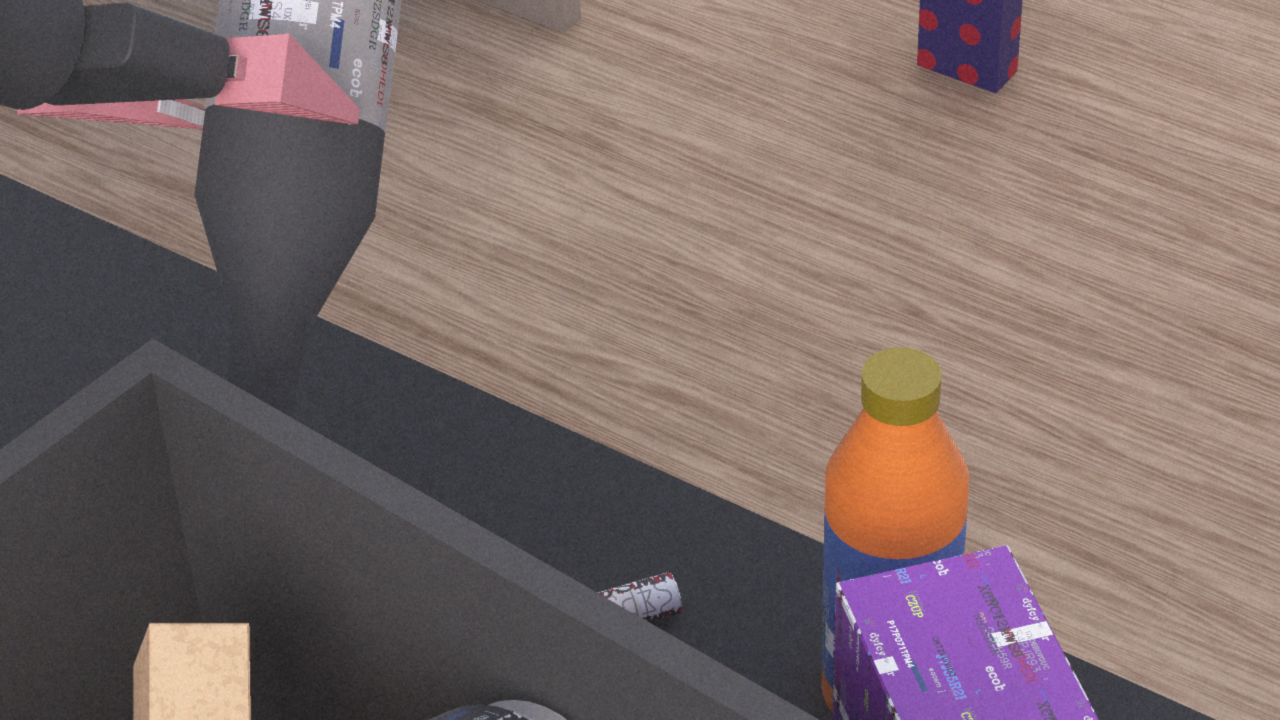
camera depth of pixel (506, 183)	274 centimeters
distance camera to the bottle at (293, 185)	111 centimeters
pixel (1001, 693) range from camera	93 centimeters
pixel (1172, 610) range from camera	228 centimeters
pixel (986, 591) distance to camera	96 centimeters
